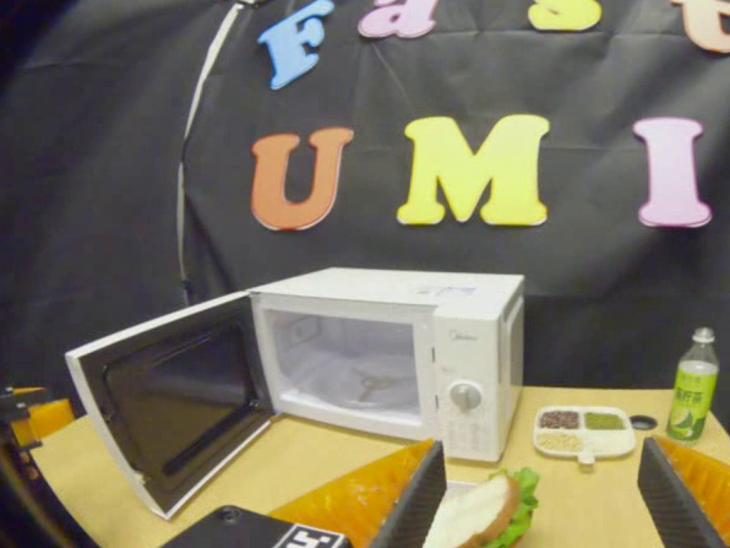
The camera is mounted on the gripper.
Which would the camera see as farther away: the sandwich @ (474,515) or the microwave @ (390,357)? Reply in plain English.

For the sandwich @ (474,515) versus the microwave @ (390,357), the deeper object is the microwave.

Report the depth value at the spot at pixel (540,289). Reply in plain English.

Looking through the camera, the spot at pixel (540,289) is about 32.0 inches away.

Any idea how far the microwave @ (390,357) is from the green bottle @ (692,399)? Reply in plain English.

The distance from the microwave @ (390,357) to the green bottle @ (692,399) is 23.6 inches.

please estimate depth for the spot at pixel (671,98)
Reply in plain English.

The spot at pixel (671,98) has a depth from the camera of 24.8 inches.

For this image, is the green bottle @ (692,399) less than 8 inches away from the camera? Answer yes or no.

no

